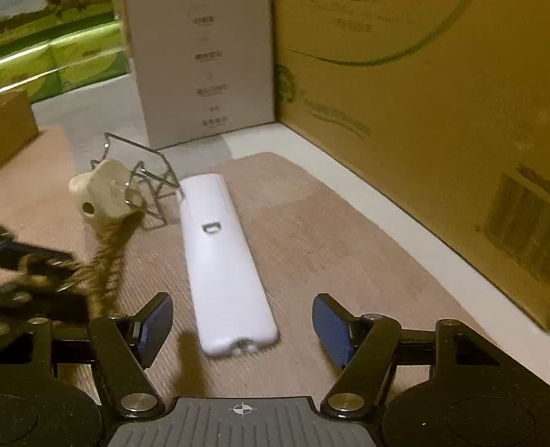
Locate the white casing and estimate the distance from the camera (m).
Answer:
(224, 262), 0.197 m

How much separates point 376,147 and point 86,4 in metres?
0.56

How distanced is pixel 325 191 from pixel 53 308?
201 mm

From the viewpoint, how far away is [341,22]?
223 mm

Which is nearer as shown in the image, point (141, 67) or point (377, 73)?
point (377, 73)

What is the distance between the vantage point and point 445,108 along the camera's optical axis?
181 millimetres

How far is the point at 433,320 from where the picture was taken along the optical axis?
176 mm

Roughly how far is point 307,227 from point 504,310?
141 millimetres

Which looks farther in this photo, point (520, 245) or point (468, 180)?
point (468, 180)

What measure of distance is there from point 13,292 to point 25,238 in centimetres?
11.7

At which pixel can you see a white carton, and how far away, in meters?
[203,49], 0.282 meters

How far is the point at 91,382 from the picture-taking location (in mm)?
132

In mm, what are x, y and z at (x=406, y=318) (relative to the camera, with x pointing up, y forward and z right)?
(-51, 178, 72)

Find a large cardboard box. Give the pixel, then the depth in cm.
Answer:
(456,78), 16.5 cm

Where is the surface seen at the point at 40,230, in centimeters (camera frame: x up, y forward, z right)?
(-0.7, 23.1, -18.1)

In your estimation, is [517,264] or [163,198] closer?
[517,264]

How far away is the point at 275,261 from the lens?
212 mm

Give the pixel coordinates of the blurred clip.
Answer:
(106,262)

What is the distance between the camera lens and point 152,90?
285mm

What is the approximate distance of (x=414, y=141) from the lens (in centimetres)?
21.4

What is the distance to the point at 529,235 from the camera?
158 mm
